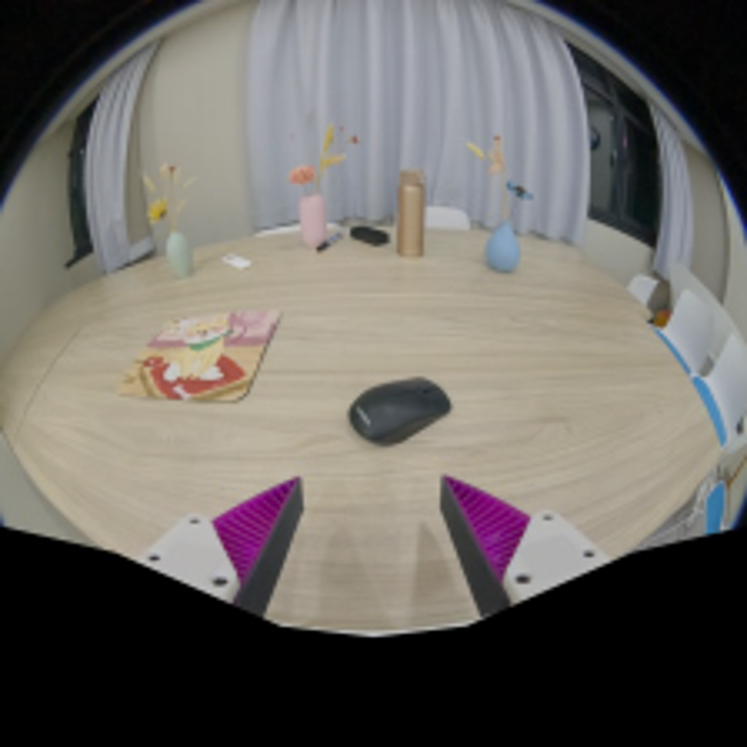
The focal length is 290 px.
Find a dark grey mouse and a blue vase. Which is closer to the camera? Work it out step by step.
Dark grey mouse: at (388, 415), depth ≈ 27.6 cm
Blue vase: at (501, 251), depth ≈ 56.9 cm
Depths: 27.6 < 56.9
Closer to the camera: dark grey mouse
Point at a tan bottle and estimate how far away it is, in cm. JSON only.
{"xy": [411, 218], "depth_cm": 59.7}
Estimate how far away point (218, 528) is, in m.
0.094
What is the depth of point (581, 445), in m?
0.266
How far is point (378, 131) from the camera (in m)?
0.883
